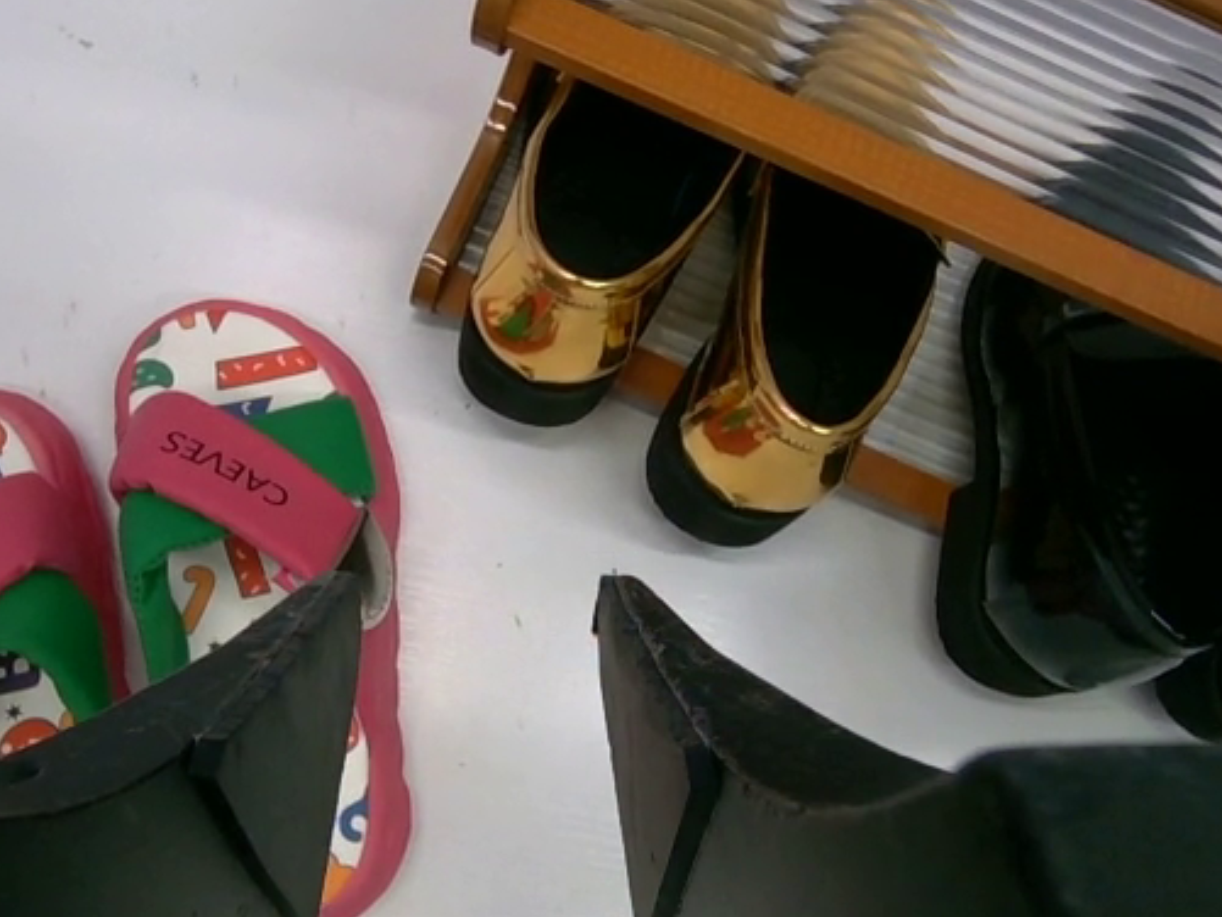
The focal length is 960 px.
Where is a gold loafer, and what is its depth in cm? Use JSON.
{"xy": [764, 423], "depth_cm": 32.9}
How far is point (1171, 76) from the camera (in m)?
0.359
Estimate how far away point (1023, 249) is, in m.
0.310
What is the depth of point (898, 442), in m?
0.452
